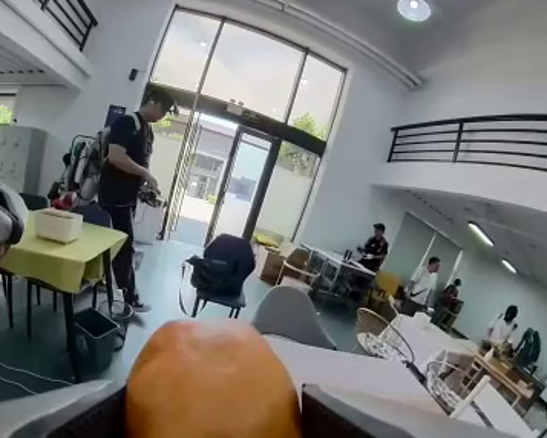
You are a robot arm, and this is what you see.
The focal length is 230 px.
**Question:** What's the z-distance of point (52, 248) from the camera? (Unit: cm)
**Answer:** 70.4 centimeters

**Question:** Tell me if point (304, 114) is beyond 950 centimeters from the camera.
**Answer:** no

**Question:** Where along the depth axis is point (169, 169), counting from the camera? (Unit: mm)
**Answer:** 3911 millimeters

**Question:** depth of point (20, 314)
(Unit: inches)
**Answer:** 35.7 inches

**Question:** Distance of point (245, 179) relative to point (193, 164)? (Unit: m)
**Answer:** 1.001 meters

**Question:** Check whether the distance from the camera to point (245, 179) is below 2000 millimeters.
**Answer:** no

